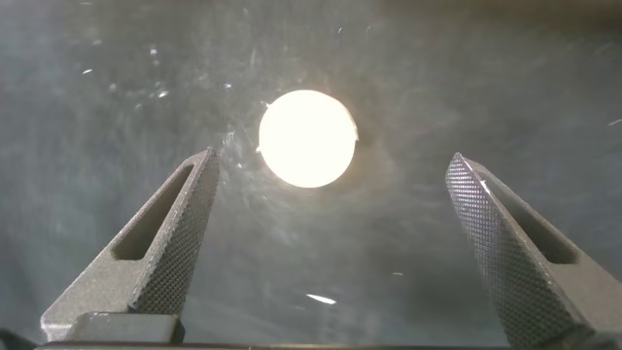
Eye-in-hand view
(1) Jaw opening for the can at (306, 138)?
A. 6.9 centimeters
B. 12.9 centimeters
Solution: A
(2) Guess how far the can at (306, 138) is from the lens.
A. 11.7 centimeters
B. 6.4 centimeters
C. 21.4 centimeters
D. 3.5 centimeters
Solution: C
